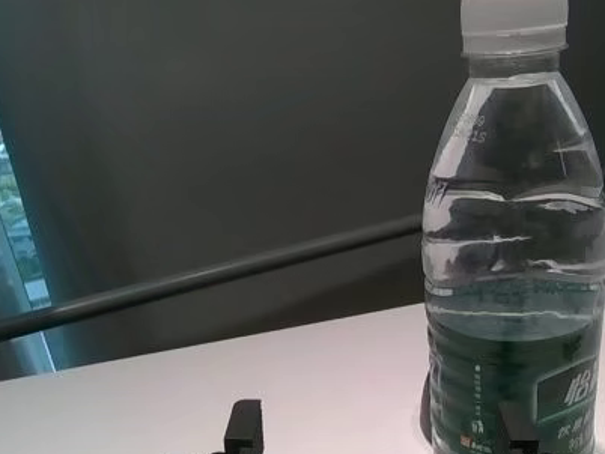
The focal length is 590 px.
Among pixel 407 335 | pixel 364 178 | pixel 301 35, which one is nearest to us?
pixel 407 335

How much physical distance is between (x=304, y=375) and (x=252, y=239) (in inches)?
17.94

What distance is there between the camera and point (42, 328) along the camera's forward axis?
62.6 cm

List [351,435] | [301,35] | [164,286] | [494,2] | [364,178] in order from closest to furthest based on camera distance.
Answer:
[494,2] < [351,435] < [164,286] < [301,35] < [364,178]

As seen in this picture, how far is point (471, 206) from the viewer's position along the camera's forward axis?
169mm

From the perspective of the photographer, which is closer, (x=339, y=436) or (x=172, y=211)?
(x=339, y=436)

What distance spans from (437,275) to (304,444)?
0.560 feet

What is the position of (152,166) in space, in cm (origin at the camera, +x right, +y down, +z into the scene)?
(-18.6, -7.5, 75.8)

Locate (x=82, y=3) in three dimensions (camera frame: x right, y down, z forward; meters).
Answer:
(-0.244, -0.248, 0.688)

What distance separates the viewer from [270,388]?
0.366m

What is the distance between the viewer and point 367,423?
1.054ft

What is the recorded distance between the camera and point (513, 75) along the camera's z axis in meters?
0.160

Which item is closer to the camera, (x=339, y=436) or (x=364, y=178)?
(x=339, y=436)

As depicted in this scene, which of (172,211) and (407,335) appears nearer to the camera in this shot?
(407,335)

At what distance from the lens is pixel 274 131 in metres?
0.778

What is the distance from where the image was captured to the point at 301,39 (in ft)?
2.463

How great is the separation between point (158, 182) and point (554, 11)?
662mm

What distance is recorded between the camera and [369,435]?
0.312 m

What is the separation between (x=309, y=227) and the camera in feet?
2.728

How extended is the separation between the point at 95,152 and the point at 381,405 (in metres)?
0.537

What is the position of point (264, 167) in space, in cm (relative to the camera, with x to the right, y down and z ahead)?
(-4.9, -7.7, 79.0)

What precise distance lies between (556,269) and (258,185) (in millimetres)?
652

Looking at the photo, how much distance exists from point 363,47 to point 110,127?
1.086ft
